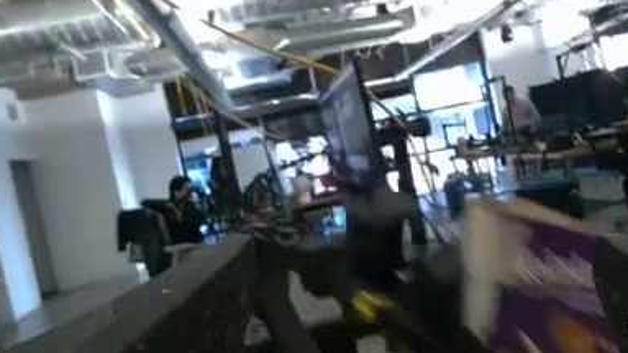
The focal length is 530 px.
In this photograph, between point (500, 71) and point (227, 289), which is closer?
point (227, 289)

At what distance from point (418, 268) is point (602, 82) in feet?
17.230

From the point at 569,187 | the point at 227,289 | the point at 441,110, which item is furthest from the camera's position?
the point at 441,110

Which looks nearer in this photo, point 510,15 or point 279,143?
point 279,143

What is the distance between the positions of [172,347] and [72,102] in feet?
19.840

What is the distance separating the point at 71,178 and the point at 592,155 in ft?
16.854

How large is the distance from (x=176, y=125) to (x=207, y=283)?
567.6 centimetres

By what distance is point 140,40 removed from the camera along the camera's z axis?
4901 millimetres

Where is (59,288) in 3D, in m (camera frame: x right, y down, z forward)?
(-2.435, 1.078, 5.505)

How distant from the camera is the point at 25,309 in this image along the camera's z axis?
17.550ft

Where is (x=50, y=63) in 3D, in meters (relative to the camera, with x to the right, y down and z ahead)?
(-2.336, -1.019, 5.034)

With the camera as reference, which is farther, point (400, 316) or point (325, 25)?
point (325, 25)

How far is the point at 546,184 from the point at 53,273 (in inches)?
190.49

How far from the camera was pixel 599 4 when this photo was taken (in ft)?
17.310

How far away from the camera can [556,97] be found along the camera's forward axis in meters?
5.036

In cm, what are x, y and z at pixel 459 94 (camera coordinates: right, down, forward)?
(151.3, -84.6, 531.1)

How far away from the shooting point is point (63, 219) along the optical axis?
5526mm

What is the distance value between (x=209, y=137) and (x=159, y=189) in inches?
28.51

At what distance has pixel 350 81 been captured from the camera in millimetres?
1200

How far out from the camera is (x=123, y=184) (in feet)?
18.246

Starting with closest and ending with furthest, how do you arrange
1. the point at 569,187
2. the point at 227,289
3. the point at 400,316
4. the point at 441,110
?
the point at 227,289, the point at 400,316, the point at 569,187, the point at 441,110

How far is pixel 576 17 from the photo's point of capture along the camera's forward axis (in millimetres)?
5299

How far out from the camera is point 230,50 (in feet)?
18.141
